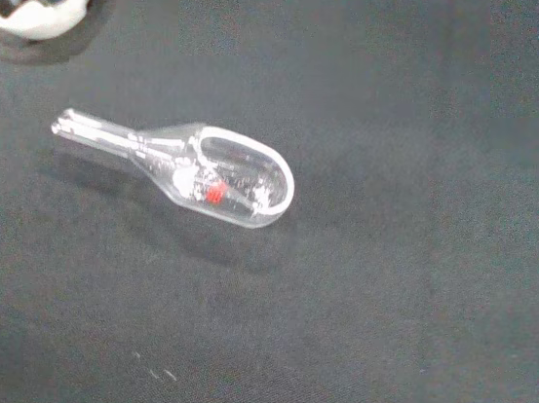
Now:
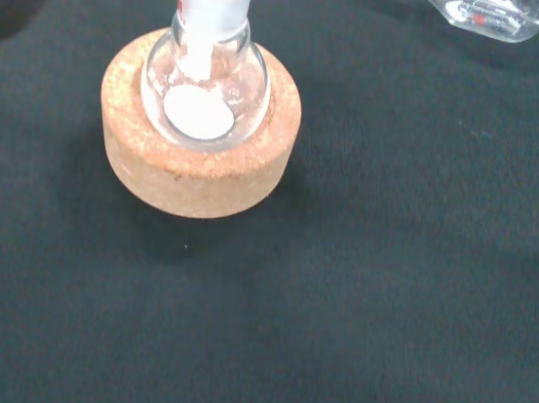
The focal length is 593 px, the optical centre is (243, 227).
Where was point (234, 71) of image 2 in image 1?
out of view
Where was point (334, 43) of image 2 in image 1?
[6, 236]
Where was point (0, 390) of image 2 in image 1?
out of view
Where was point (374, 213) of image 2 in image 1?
out of view
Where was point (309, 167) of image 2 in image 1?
out of view
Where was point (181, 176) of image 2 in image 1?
out of view
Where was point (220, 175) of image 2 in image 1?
out of view
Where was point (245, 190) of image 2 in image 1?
out of view
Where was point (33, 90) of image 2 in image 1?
out of view
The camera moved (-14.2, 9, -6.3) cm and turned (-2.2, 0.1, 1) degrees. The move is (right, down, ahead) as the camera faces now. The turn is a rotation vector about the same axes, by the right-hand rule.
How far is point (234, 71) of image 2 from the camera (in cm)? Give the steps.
In image 1: out of view, so can't triangulate
Estimated depth ≈ 21.8 cm
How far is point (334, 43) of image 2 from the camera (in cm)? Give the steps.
In image 1: (6, 236)
Lens distortion: small
With the camera's turn undone = (6, 236) rotated by (2.2, -0.1, -1) degrees = (5, 217)
Parallax in x = 5 - 334 = -329 px
Pixels from centre = 5 - 243 = -238 px
Depth = (focal length * move right - pixels from centre * move ahead) / parallax = (593 * (-14.2) - (-238) * (-6.3)) / (-329) = (-8420.6 - 1499.4) / (-329) = -9920 / (-329) = 30.2 cm
